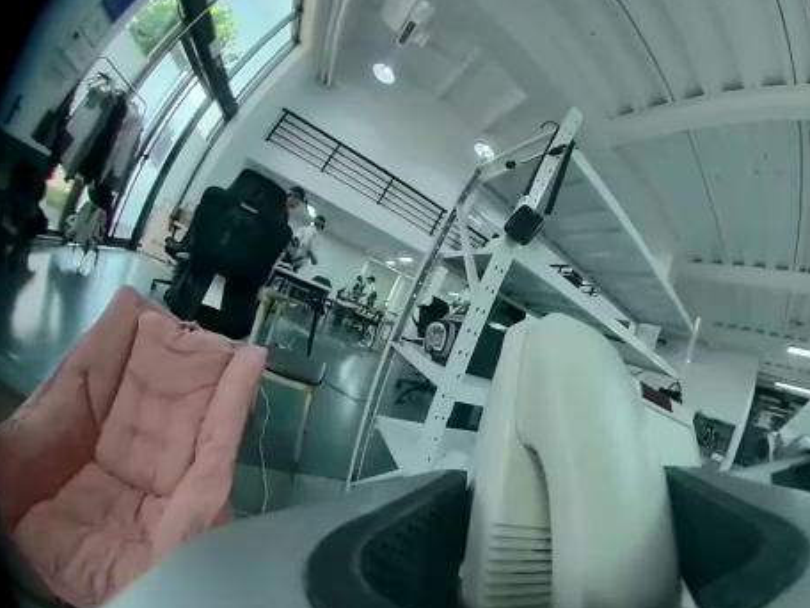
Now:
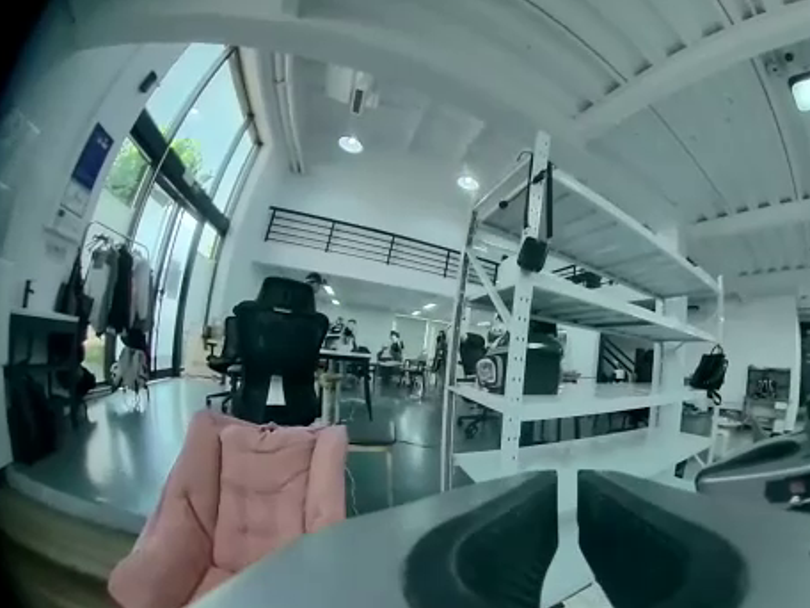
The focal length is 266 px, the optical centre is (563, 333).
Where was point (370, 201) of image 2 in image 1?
[382, 136]
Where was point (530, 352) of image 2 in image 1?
[487, 330]
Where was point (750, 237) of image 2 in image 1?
[737, 291]
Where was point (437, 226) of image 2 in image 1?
[440, 183]
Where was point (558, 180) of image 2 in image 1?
[576, 162]
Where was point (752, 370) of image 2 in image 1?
[699, 417]
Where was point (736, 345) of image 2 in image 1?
[692, 388]
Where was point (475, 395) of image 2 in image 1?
[415, 359]
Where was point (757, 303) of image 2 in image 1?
[723, 355]
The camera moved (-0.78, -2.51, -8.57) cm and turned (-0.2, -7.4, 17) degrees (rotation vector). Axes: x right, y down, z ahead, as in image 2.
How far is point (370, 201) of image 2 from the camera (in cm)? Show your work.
Same point in image 1: (382, 136)
Lens distortion: too large to triangulate
Estimated depth ≈ 494.9 cm
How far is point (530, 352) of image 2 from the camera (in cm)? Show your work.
Same point in image 1: (487, 330)
Lens distortion: small
Corrected for the turn = (487, 330) rotated by (0.2, 7.4, -17) degrees = (525, 346)
Shift in y = 346 - 352 = -6 px, too small to triangulate
Estimated depth ≈ 103.7 cm
